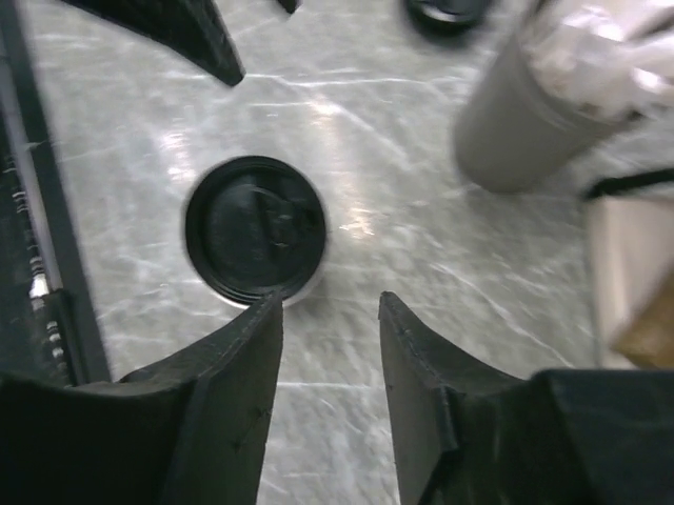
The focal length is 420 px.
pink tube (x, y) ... No pink tube in view.
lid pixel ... (x=256, y=228)
